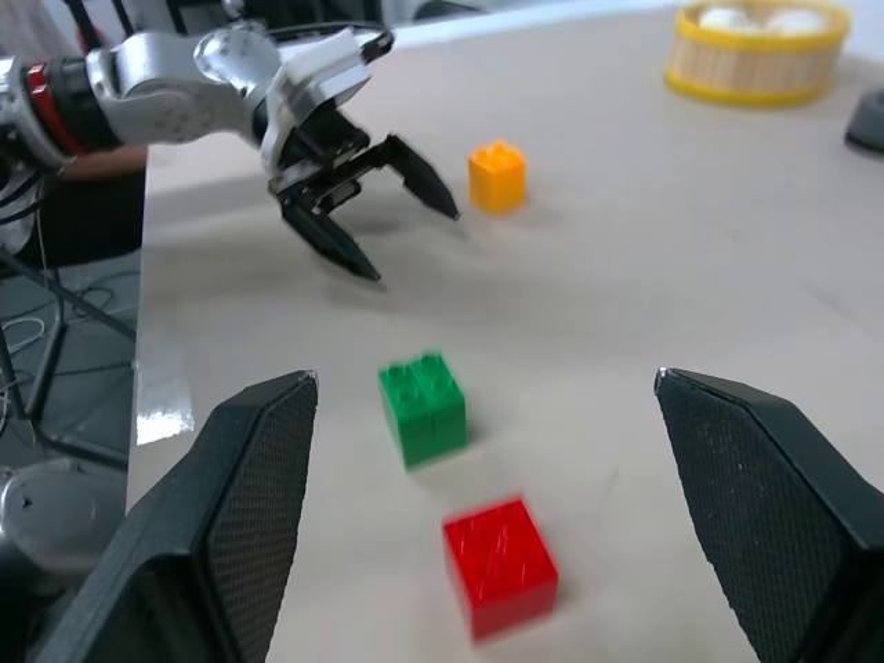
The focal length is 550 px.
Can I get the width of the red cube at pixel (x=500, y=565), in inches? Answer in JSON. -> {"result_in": 1.2}
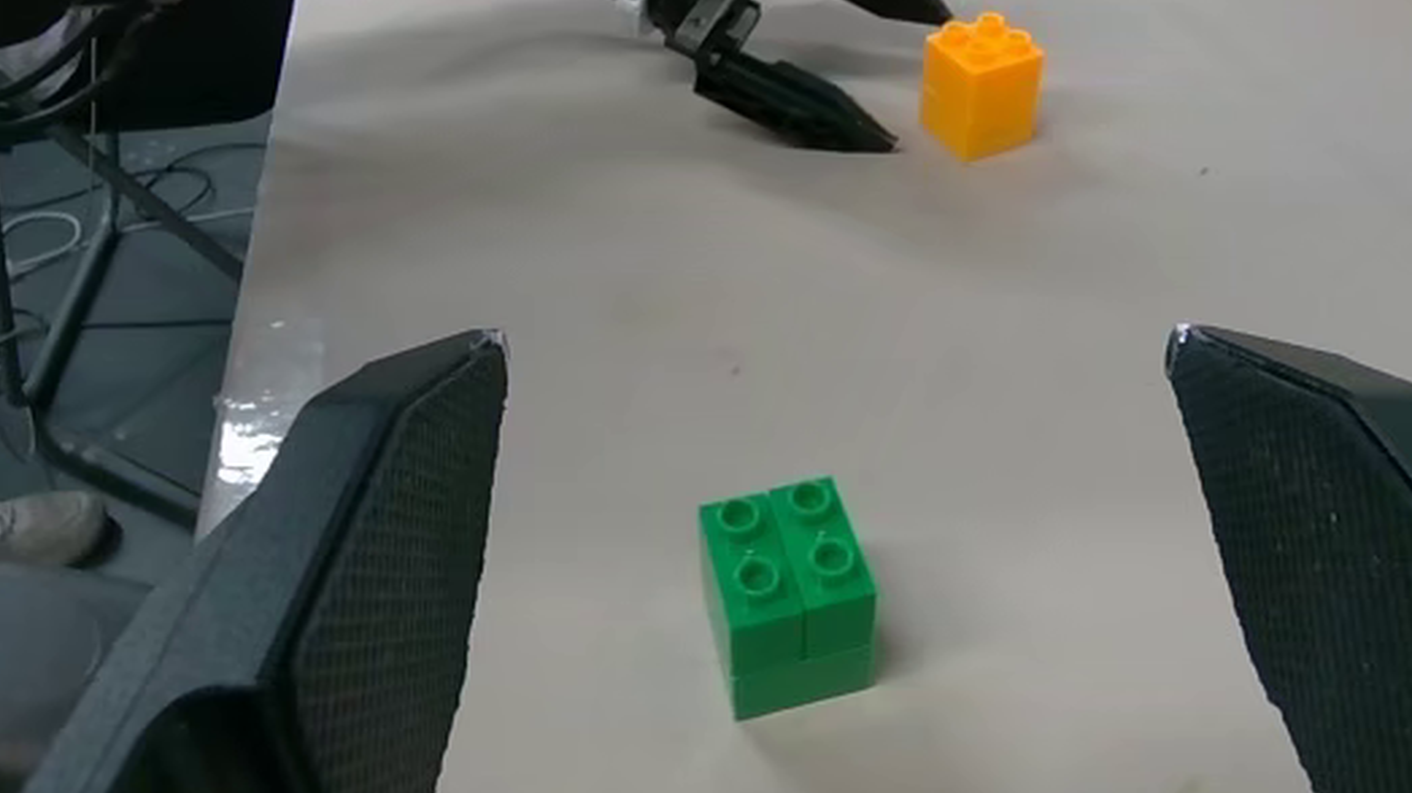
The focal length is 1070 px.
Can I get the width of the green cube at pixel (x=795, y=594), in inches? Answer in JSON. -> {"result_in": 1.3}
